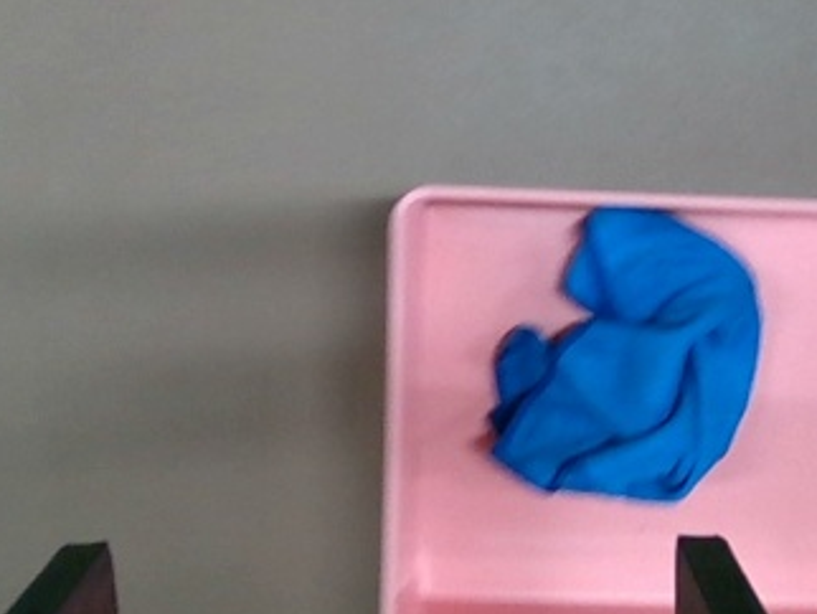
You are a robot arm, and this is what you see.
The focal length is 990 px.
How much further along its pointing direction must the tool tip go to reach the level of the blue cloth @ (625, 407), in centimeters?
31.1 centimeters.
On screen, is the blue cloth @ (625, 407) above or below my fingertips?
Above.
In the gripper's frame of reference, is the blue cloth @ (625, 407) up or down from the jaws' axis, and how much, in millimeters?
Down by 78 millimeters.
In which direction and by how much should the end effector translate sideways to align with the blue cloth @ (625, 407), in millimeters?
Right by 95 millimeters.
